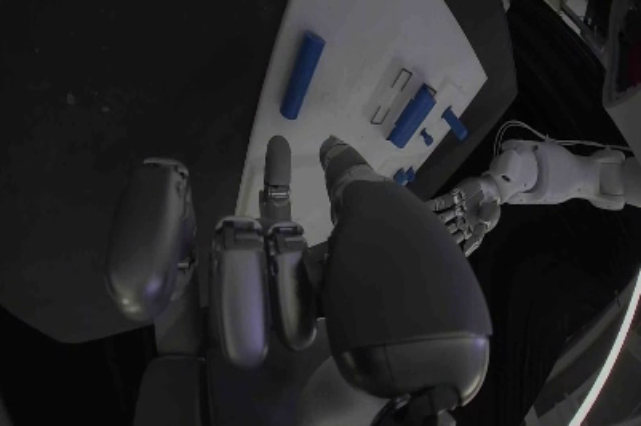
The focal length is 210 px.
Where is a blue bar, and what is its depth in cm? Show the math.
Position in the image: (418, 109)
Endpoints: (393, 144), (431, 89)
Size in the image = sqrt((431 - 393)^2 + (144 - 89)^2) = 67 px
Actual size: about 6.6 cm
Distance from the camera = focal length * actual size / size in the image = 210 * 6.6 / 67 = 20.7 cm
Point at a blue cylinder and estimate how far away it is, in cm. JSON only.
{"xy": [312, 47], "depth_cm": 12.1}
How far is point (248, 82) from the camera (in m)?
0.136
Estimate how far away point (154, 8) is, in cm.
7.4
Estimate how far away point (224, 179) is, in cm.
18.8
